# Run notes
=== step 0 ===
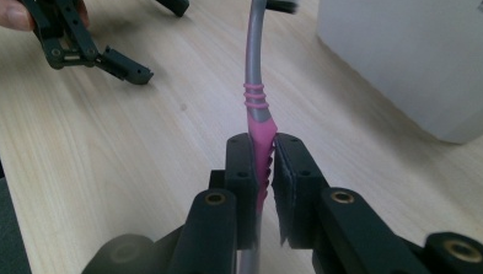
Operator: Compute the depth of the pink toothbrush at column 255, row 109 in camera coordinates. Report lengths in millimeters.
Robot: 89
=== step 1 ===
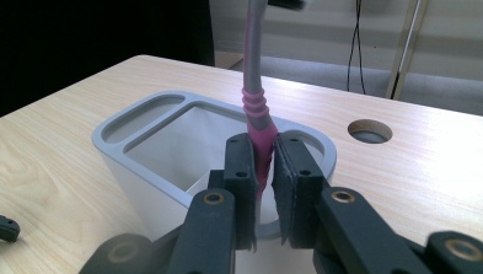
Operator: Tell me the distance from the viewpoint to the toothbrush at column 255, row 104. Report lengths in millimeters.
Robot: 90
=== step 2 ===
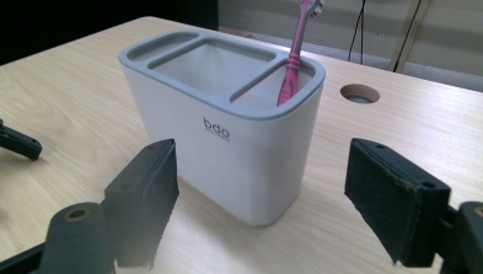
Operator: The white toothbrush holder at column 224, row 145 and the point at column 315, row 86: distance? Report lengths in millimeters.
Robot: 64
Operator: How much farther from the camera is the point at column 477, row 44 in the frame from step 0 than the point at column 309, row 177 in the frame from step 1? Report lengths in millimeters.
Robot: 45
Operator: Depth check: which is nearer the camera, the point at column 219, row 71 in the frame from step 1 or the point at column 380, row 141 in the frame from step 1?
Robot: point at column 380, row 141 in the frame from step 1
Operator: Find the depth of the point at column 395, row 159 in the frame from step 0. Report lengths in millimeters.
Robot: 180
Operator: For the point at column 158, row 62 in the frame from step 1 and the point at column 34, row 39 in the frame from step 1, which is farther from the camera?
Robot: point at column 34, row 39 in the frame from step 1
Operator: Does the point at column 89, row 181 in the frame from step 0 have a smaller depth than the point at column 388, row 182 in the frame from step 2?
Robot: No.
